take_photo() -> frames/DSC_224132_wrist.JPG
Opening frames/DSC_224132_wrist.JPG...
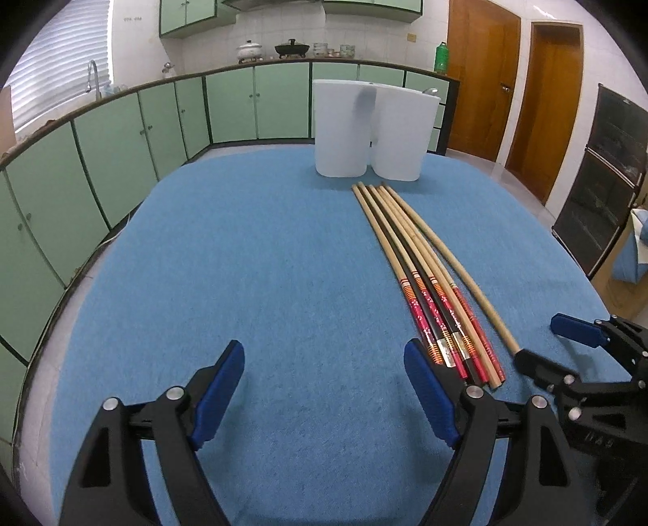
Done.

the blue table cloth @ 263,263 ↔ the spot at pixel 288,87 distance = 2038mm
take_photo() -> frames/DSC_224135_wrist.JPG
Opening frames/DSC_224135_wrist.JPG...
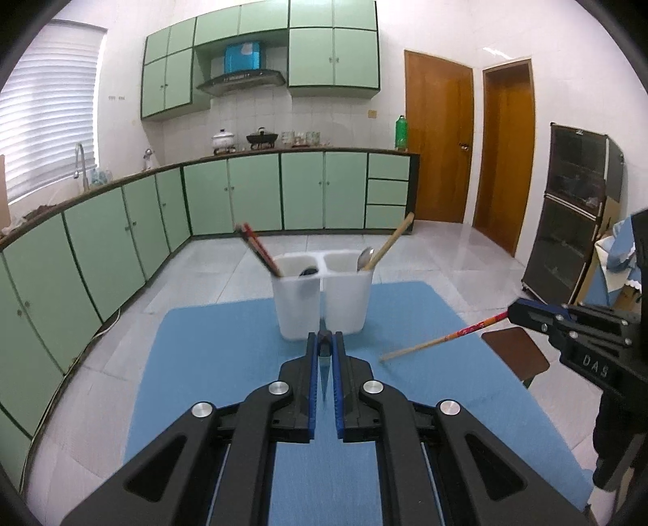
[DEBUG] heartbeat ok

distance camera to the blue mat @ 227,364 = 339mm
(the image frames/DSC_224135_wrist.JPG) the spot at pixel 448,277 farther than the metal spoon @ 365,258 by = 1194mm
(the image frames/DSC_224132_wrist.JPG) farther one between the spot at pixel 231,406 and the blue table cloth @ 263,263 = the blue table cloth @ 263,263
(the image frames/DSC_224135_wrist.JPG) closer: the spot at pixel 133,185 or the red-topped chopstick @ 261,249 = the red-topped chopstick @ 261,249
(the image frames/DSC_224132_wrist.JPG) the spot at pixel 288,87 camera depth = 1551mm
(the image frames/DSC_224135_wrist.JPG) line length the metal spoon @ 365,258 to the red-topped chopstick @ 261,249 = 165mm
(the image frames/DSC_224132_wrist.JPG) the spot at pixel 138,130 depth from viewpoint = 960mm
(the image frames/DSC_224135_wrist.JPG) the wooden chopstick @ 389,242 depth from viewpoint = 319mm
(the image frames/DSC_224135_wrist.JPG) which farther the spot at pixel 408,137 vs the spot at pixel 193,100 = the spot at pixel 408,137
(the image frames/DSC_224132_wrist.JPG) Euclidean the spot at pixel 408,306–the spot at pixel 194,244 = 183mm
